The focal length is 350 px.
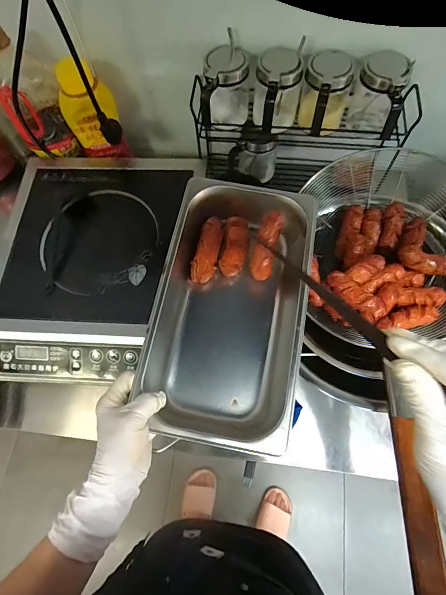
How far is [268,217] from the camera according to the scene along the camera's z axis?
44.7 cm

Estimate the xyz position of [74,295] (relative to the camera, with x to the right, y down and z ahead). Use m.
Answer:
(-0.241, -0.003, 0.568)

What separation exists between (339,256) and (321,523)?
1013 mm

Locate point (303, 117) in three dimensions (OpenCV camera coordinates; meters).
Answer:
(0.141, -0.317, 0.615)

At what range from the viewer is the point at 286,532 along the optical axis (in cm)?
115.1

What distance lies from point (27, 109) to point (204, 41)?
1.126ft

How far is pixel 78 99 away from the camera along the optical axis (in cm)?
59.5

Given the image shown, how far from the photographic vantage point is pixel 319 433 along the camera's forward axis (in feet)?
2.808

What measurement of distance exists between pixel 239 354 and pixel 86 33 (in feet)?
1.949

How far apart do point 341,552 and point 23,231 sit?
4.277 feet

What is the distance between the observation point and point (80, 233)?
0.639 m

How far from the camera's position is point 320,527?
3.830 feet

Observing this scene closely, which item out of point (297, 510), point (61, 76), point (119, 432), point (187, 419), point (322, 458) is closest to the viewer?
point (119, 432)

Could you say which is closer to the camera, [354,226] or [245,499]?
[354,226]

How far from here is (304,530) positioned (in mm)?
1166

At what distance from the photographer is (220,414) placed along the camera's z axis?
1.386 ft

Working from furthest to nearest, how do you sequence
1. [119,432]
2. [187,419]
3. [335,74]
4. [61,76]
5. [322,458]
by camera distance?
[322,458] → [61,76] → [335,74] → [187,419] → [119,432]

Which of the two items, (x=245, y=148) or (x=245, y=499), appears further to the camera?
(x=245, y=499)

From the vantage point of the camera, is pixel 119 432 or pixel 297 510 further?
pixel 297 510

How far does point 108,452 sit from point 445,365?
29.8cm

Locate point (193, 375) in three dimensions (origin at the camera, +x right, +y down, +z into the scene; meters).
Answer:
(-0.037, 0.098, 0.441)

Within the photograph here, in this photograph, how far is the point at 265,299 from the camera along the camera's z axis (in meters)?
0.489

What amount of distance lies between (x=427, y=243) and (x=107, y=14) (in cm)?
63.8
